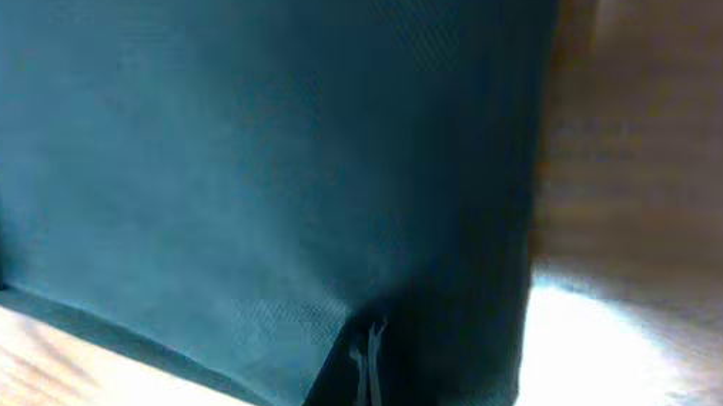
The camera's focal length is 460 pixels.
Prompt: Say the depth of the dark fabric @ <227, 120>.
(A) 11 cm
(B) 18 cm
(C) 29 cm
(D) 47 cm
Response: A

Prompt: Say the depth of pixel <559, 308>.
(A) 3 cm
(B) 19 cm
(C) 5 cm
(D) 10 cm
Response: D

Prompt: Say the depth of pixel <367, 338>.
(A) 8 cm
(B) 42 cm
(C) 25 cm
(D) 14 cm
Response: A

Prompt: Say the depth of pixel <381, 188>.
(A) 17 cm
(B) 28 cm
(C) 10 cm
(D) 6 cm
Response: C

Prompt: Say the depth of pixel <583, 73>.
(A) 8 cm
(B) 16 cm
Response: A

